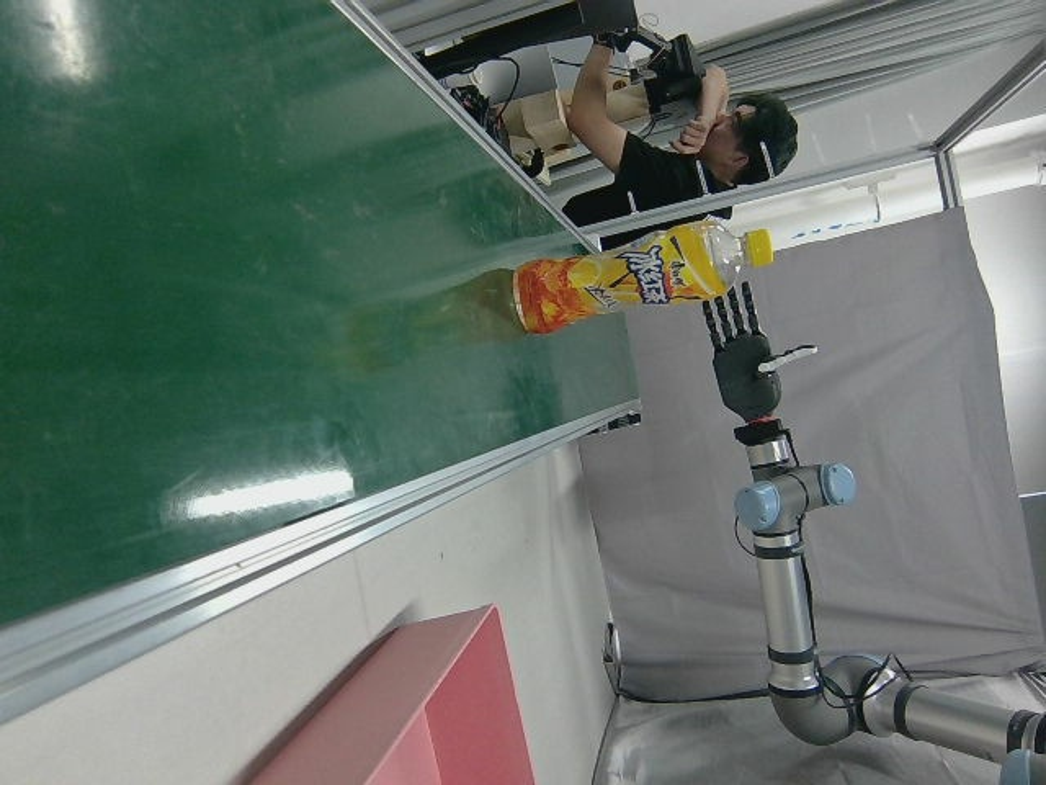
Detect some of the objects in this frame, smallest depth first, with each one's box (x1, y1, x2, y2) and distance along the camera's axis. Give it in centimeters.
- yellow drink bottle: [513, 219, 773, 334]; 63.3 cm
- pink box: [252, 605, 534, 785]; 77.8 cm

